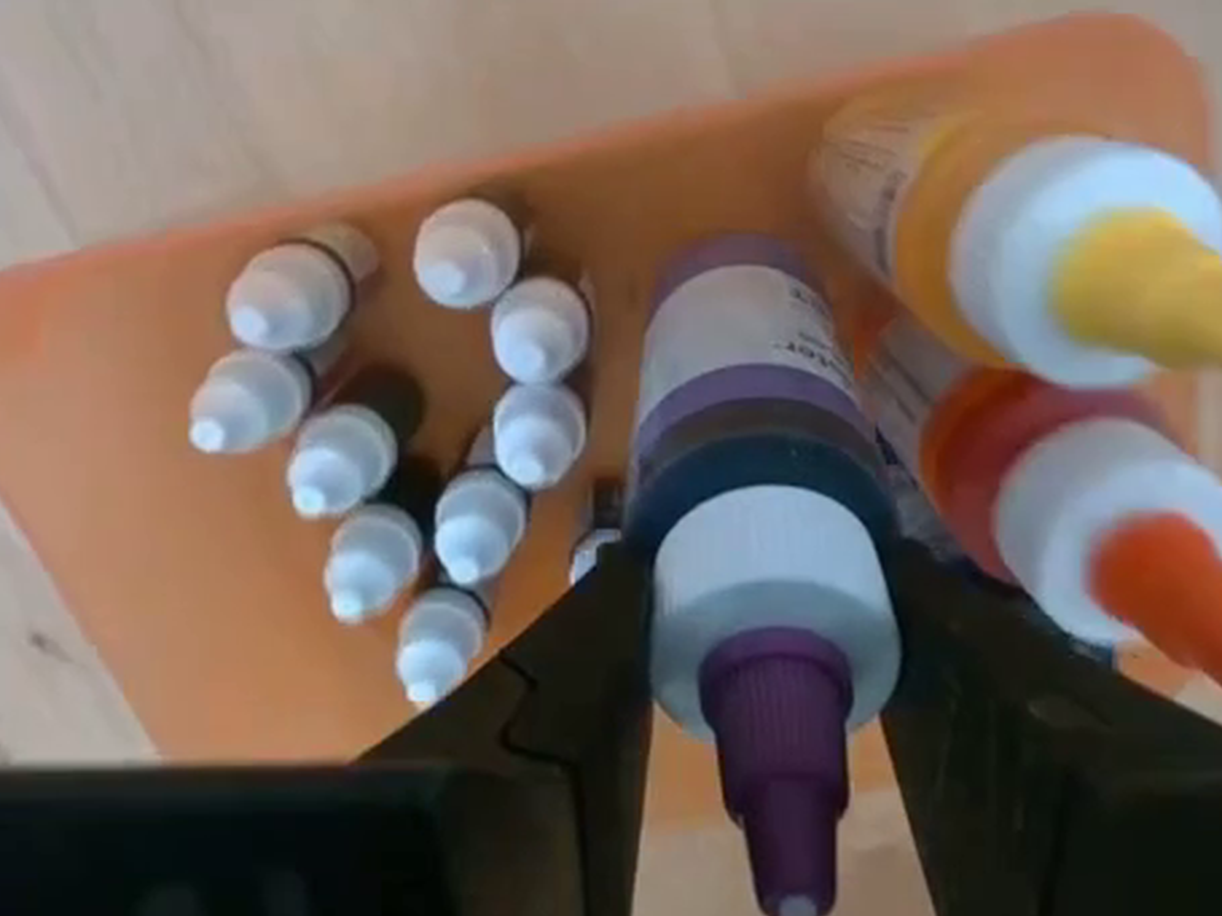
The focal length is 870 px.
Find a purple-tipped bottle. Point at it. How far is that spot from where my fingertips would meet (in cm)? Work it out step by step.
Where the fingertips would meet: at (765, 604), depth ≈ 10.9 cm
Purple-tipped bottle: at (774, 672), depth ≈ 8.2 cm
Forward = object depth - fingertip depth = 8.2 - 10.9 = -2.7 cm
Right of the fingertips ≈ -0.2 cm
Down from the fingertips ≈ 0.2 cm
Total distance = √(forward² + right² + down²) = √((-2.7)² + (-0.2)² + 0.2²) = 2.7 cm
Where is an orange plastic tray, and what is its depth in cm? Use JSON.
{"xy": [81, 337], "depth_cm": 18.9}
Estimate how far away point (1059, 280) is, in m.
0.093
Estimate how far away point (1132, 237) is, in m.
0.088
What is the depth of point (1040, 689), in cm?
6.9
